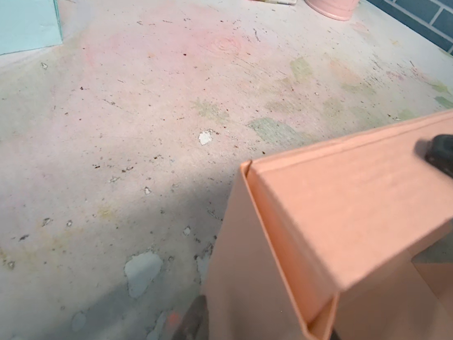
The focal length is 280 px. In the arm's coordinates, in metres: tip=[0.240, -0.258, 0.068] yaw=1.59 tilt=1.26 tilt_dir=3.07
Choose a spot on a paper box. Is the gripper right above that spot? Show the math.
Paper box: at (359, 209)
Spot straight below the gripper: (249, 306)
Offset right in the image ~ 0.017 m
Offset up in the image ~ 0.012 m
Image right, in the arm's axes = (cos(yaw), sin(yaw)) = (cos(1.59), sin(1.59)) = (-0.019, 1.000)
Image up, in the arm's axes = (-sin(yaw), cos(yaw)) = (-1.000, -0.019)
Move = offset right * image right + offset up * image up = 0.017 * (-0.019, 1.000) + 0.012 * (-1.000, -0.019) = (-0.012, 0.017) m
Target = tip + move = (0.240, -0.258) + (-0.012, 0.017) = (0.228, -0.241) m
Length of the move = sqrt((-0.012)**2 + 0.017**2) = 0.021 m
Lined up (within 0.02 m)? 0.021 >= 0.02, so no
